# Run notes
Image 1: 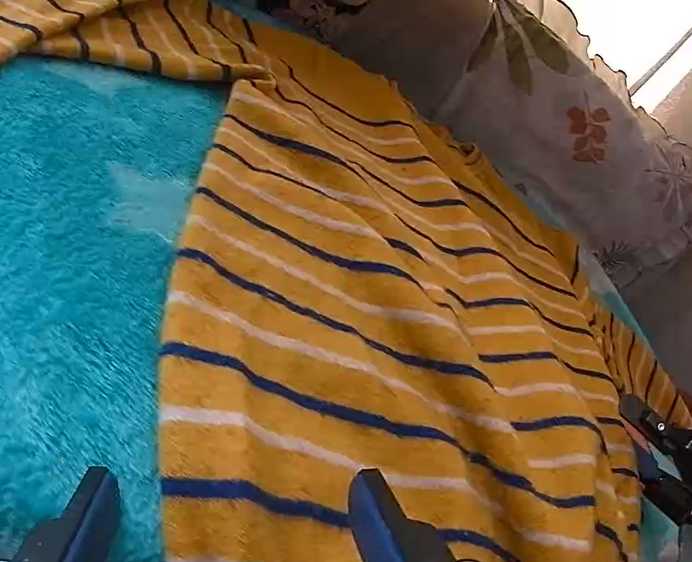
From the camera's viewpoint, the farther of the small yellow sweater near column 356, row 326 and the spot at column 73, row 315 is the small yellow sweater near column 356, row 326.
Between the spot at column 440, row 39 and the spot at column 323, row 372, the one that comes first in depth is the spot at column 323, row 372.
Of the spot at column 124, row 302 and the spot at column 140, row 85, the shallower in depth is the spot at column 124, row 302.
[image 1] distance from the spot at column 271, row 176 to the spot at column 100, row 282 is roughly 11.2 cm
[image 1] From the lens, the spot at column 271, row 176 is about 23.2 cm away.
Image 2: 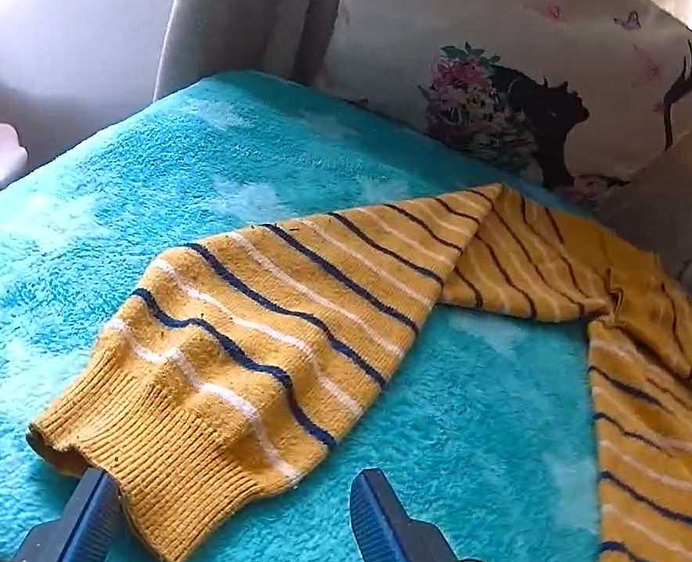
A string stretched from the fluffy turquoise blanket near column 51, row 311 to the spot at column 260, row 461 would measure 11.1 cm.
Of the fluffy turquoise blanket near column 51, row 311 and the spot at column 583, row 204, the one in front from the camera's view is the fluffy turquoise blanket near column 51, row 311.
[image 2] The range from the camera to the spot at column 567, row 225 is 42.2 cm.
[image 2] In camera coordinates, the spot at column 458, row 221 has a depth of 31.7 cm.
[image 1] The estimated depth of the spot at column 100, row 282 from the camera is 14.3 cm.
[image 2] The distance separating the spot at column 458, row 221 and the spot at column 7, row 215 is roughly 27.5 cm.
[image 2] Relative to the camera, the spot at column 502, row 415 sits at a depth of 22.2 cm.
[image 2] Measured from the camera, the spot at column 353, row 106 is 48.4 cm away.
